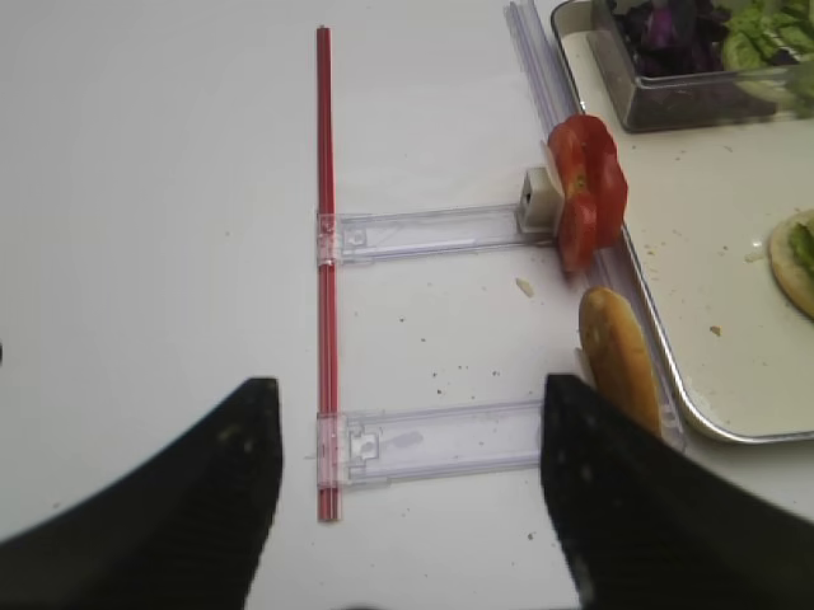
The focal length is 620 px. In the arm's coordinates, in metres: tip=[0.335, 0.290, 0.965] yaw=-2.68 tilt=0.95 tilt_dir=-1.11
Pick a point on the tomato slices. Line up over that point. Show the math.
Tomato slices: at (584, 191)
Going straight down, the gripper lands at: (408, 577)
Gap right in the picture ≈ 0.100 m
Gap up in the picture ≈ 0.190 m
Picture right, in the arm's axes = (cos(yaw), sin(yaw)) = (cos(-2.68), sin(-2.68)) = (-0.895, -0.445)
Picture up, in the arm's axes = (-sin(yaw), cos(yaw)) = (0.445, -0.895)
Move = gap right * picture right + gap up * picture up = 0.100 * (-0.895, -0.445) + 0.190 * (0.445, -0.895) = (-0.005, -0.215) m
Target = tip + move = (0.335, 0.290) + (-0.005, -0.215) = (0.330, 0.075) m
Distance to move = sqrt((-0.005)^2 + (-0.215)^2) = 0.215 m
Lined up before moving (within 0.02 m)? 0.215 >= 0.02, so no
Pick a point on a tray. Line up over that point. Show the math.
Tray: at (738, 369)
Going straight down, the gripper lands at: (408, 577)
Gap right in the picture ≈ 0.184 m
Gap up in the picture ≈ 0.104 m
Picture right, in the arm's axes = (cos(yaw), sin(yaw)) = (cos(-2.68), sin(-2.68)) = (-0.895, -0.445)
Picture up, in the arm's axes = (-sin(yaw), cos(yaw)) = (0.445, -0.895)
Move = gap right * picture right + gap up * picture up = 0.184 * (-0.895, -0.445) + 0.104 * (0.445, -0.895) = (-0.118, -0.175) m
Target = tip + move = (0.335, 0.290) + (-0.118, -0.175) = (0.217, 0.115) m
Distance to move = sqrt((-0.118)^2 + (-0.175)^2) = 0.211 m
Lined up before moving (within 0.02 m)? 0.211 >= 0.02, so no
